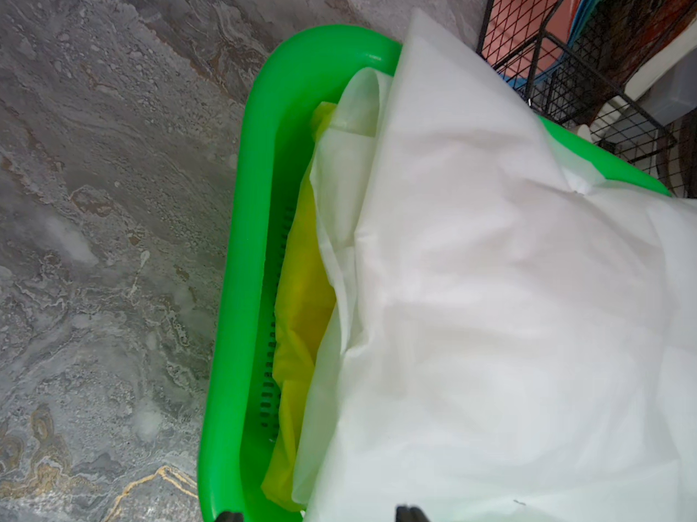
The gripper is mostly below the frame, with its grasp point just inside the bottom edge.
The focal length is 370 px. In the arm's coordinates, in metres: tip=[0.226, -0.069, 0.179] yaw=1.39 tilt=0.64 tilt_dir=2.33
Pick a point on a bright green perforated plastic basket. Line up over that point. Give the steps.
Bright green perforated plastic basket: pixel (252, 260)
Where the gripper would land: (221, 396)
Error right in the image ≈ -0.003 m
Error up in the image ≈ 0.072 m
Image right, in the arm's axes = (cos(yaw), sin(yaw)) = (cos(1.39), sin(1.39)) = (0.180, 0.984)
Image up, in the arm's axes = (-sin(yaw), cos(yaw)) = (-0.984, 0.180)
Move = error right · image right + error up · image up = -0.003 · (0.180, 0.984) + 0.072 · (-0.984, 0.180) = (-0.071, 0.010) m
Goal = tip + move = (0.226, -0.069) + (-0.071, 0.010) = (0.155, -0.059) m
Distance to move = √((-0.071)² + 0.010²) = 0.072 m
Already lined up (within 0.02 m)? 0.072 ≥ 0.02, so no
